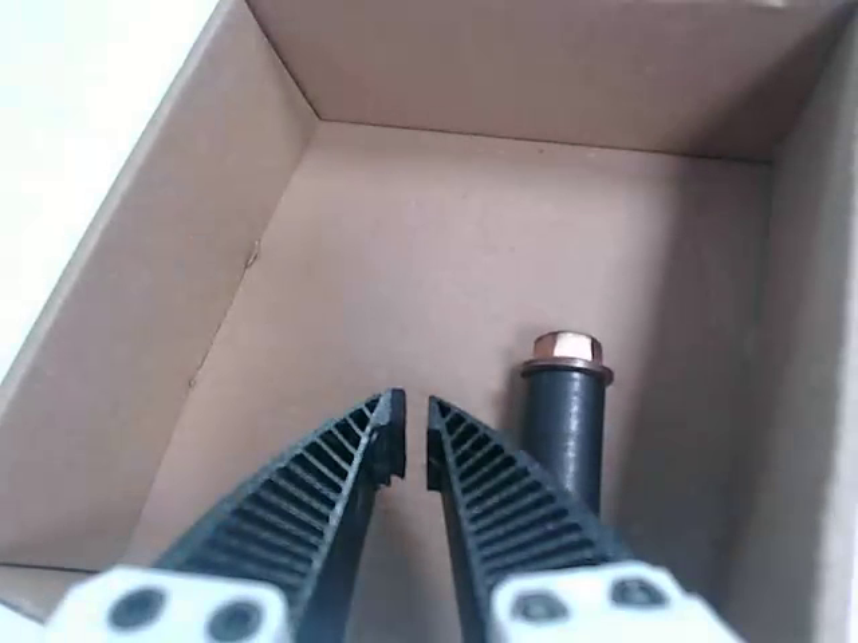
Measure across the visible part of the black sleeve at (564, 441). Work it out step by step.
Real span ≈ 2.0 cm
Opposite edges: (520, 439), (603, 443)
Apparent span = √((603 - 520)² + (443 - 439)²) = 83 px
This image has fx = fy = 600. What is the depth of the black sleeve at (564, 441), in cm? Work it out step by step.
Distance = focal length · real span / apparent span = 600 · 2.0 / 83 = 14.5 cm
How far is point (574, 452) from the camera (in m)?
0.142
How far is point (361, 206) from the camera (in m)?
0.208
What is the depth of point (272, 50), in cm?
19.8
